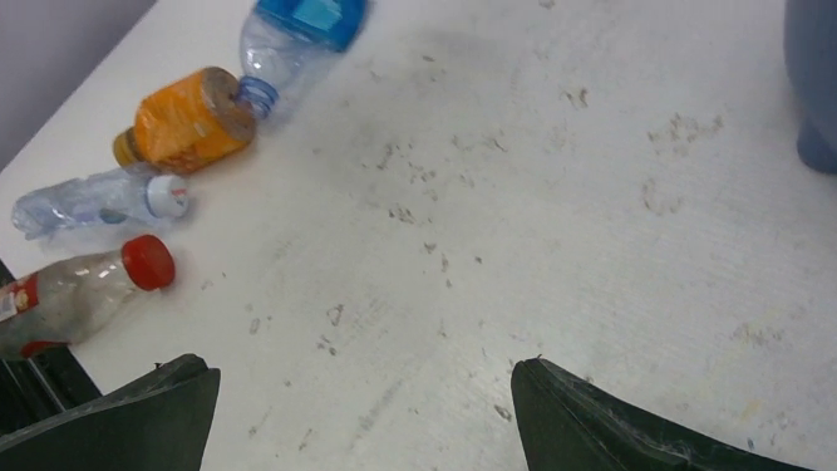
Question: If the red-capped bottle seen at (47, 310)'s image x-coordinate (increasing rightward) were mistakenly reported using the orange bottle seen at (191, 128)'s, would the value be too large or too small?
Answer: too large

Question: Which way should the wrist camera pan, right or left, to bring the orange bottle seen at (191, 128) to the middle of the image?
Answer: left

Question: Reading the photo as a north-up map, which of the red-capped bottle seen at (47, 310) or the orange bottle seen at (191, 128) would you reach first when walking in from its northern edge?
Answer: the orange bottle

